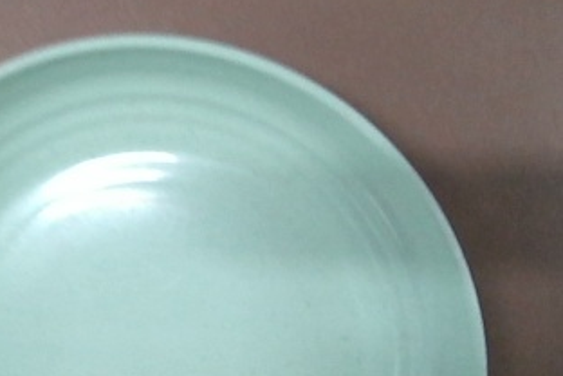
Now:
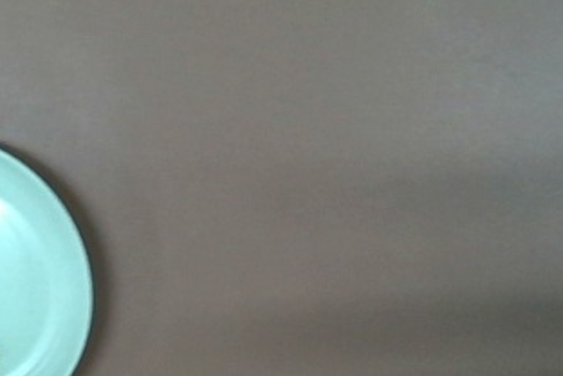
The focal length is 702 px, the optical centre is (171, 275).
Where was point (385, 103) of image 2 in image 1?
out of view
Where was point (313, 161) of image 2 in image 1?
out of view
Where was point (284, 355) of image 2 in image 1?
out of view
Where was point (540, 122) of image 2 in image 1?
out of view
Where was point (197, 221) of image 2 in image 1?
out of view
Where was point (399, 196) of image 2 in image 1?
out of view
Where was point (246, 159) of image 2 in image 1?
out of view
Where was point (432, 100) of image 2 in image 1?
out of view
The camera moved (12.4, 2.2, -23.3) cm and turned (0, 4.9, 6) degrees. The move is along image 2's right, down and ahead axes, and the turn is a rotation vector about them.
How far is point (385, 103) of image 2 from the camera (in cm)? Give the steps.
Same point in image 1: out of view, so can't triangulate
Depth ≈ 43.3 cm
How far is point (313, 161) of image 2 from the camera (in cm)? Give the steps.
Same point in image 1: out of view, so can't triangulate
Depth ≈ 44.1 cm
